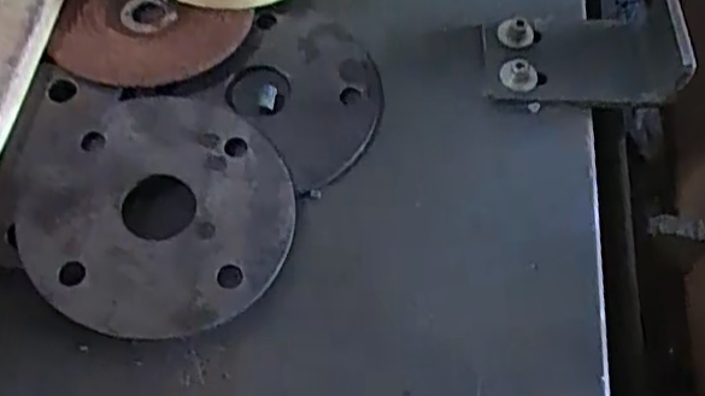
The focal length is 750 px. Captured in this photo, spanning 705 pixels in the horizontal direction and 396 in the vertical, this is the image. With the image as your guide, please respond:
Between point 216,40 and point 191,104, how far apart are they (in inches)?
1.45

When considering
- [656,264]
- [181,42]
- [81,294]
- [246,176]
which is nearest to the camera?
[81,294]

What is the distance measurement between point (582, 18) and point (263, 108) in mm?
168

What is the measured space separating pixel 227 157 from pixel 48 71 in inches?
3.77

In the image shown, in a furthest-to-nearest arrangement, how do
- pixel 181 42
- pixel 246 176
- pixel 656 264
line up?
pixel 656 264, pixel 181 42, pixel 246 176

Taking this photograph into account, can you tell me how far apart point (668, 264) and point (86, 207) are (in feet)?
0.99

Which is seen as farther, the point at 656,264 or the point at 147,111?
the point at 656,264

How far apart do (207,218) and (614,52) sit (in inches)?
8.10

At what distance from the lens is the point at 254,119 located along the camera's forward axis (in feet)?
1.09

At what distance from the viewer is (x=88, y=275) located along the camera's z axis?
284mm

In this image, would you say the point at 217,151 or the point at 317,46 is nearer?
the point at 217,151

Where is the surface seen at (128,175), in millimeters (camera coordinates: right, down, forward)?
(-92, -9, 305)

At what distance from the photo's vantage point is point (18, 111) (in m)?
0.32

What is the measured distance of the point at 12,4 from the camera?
0.34 metres

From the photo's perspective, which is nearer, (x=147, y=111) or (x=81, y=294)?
(x=81, y=294)

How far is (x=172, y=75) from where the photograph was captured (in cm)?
33.6

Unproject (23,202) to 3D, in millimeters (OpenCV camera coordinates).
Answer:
(-132, 2, 298)

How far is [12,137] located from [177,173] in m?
0.07

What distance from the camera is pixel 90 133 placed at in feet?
1.04

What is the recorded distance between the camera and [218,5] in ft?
1.20

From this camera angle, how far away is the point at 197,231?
0.986ft

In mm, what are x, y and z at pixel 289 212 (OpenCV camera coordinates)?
(-26, 6, 308)

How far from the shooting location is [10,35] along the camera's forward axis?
0.33 meters
